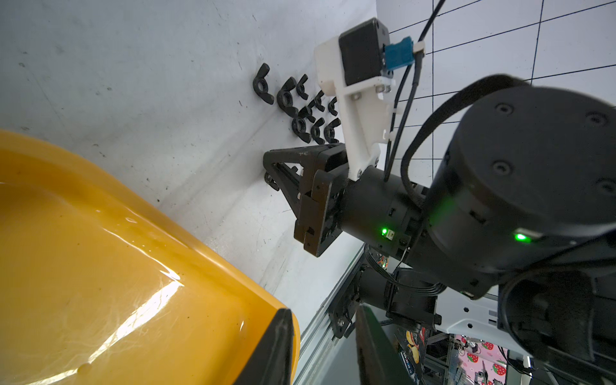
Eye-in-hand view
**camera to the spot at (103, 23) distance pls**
about 127mm

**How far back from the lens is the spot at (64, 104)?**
about 117mm

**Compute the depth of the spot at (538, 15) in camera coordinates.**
about 343mm

